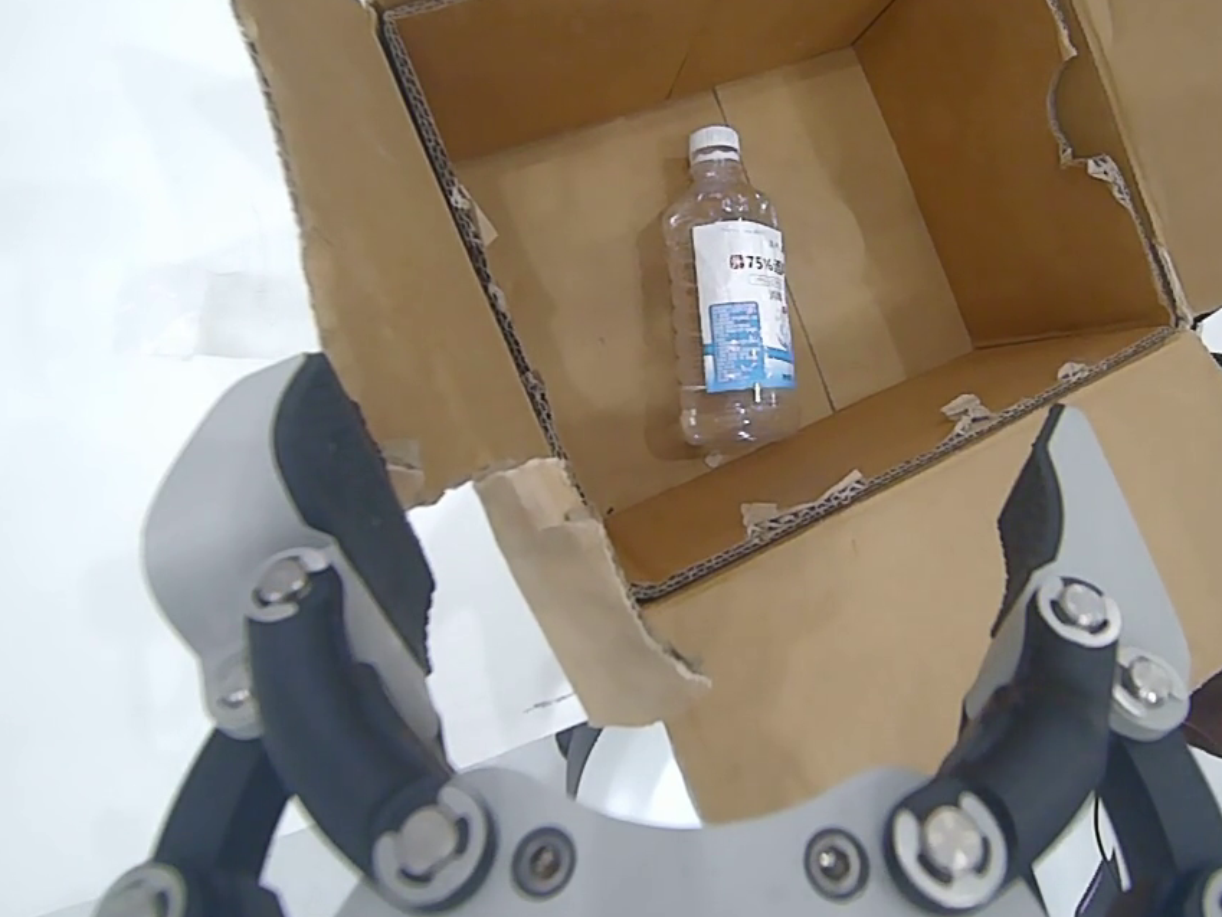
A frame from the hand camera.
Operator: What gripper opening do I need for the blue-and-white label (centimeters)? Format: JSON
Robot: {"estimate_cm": 4.7}
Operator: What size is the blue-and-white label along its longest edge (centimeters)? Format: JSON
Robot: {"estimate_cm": 9.0}
